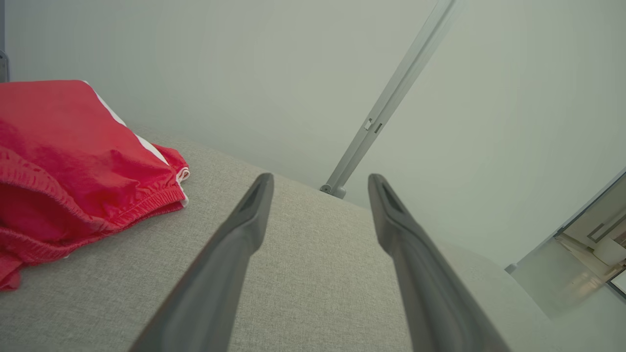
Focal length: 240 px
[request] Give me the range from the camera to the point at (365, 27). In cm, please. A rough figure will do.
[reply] 61 centimeters
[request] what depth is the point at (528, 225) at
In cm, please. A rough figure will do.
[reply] 99 centimeters
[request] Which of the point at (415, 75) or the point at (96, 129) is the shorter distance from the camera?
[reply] The point at (96, 129)
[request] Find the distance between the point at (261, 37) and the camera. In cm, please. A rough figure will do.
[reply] 61 centimeters
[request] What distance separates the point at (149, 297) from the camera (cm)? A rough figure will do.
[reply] 20 centimeters
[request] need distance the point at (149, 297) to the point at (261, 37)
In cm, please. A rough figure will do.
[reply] 61 centimeters
